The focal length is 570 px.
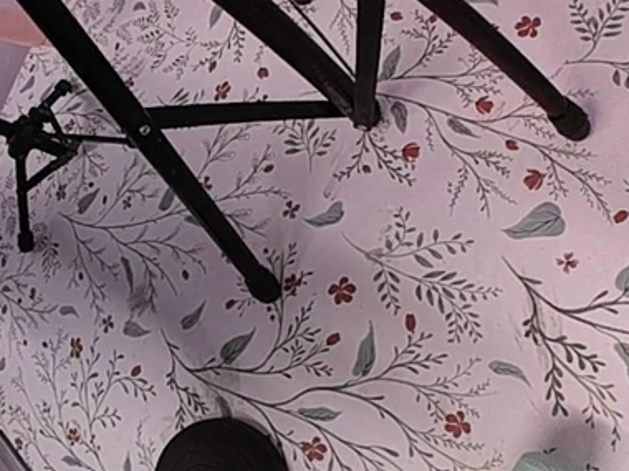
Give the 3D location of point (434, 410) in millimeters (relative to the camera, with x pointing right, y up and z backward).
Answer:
(66, -93, -288)

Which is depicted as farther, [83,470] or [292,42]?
[83,470]

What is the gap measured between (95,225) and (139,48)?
0.592 ft

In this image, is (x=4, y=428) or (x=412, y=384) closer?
(x=412, y=384)

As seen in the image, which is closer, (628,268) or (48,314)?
(628,268)

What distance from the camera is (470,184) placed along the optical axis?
1.026ft

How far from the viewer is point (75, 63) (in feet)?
0.652

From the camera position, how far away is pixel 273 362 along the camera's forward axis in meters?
0.347

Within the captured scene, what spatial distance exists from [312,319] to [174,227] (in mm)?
144

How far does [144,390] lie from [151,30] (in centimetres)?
33.9

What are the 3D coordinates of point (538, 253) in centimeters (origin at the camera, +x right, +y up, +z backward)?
(11.9, -0.8, -28.3)

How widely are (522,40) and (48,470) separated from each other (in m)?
0.500

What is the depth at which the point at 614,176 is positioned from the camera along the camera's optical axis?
0.272m

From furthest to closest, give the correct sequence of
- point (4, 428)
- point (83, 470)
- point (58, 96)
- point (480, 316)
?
point (58, 96) → point (4, 428) → point (83, 470) → point (480, 316)

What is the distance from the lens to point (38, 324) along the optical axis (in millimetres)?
486

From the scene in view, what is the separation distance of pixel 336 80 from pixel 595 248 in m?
0.164

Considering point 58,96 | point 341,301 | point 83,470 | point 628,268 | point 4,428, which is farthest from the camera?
point 58,96

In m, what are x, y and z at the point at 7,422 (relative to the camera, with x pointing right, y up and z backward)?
(-0.303, -0.184, -0.479)

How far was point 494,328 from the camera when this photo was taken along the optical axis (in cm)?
28.6

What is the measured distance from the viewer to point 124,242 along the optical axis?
0.448 m

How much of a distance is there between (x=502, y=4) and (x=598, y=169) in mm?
127

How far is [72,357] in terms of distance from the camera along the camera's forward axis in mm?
447

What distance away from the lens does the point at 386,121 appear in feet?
1.153
